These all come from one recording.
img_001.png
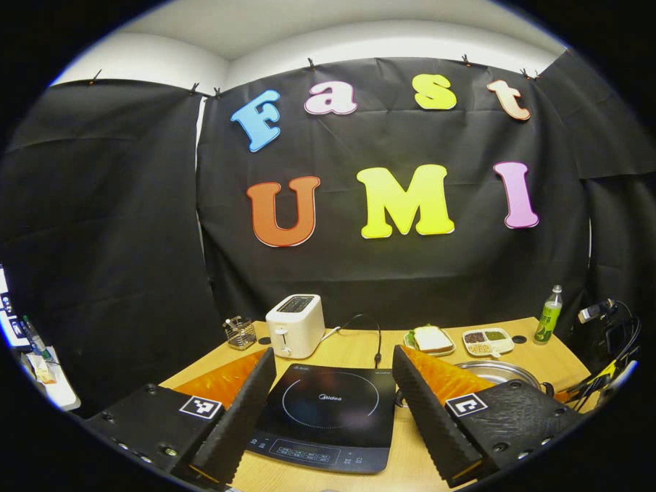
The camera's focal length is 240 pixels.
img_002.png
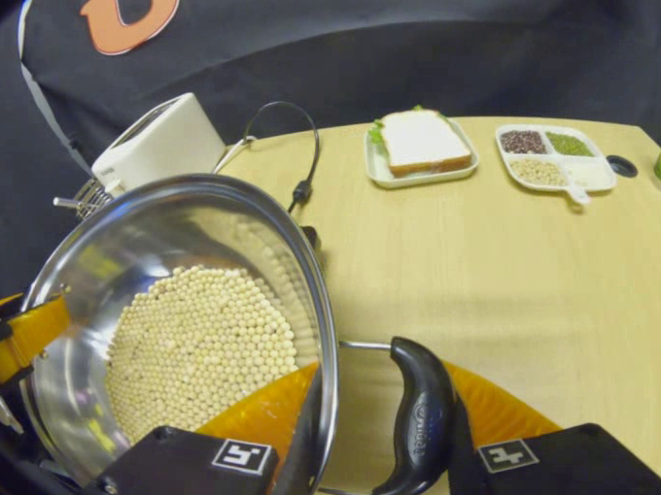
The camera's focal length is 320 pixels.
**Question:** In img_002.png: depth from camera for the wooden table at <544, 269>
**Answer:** 25.9 centimetres

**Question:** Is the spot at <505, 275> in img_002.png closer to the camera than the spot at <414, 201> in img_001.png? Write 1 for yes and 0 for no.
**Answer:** 1

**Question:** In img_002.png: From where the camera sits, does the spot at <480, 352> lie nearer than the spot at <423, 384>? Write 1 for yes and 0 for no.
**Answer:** 0

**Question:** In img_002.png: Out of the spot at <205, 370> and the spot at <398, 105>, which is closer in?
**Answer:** the spot at <205, 370>

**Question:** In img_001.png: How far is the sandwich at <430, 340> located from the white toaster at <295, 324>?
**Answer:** 39.7 centimetres

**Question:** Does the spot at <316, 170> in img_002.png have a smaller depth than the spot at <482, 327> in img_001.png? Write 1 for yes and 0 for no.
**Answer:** 1

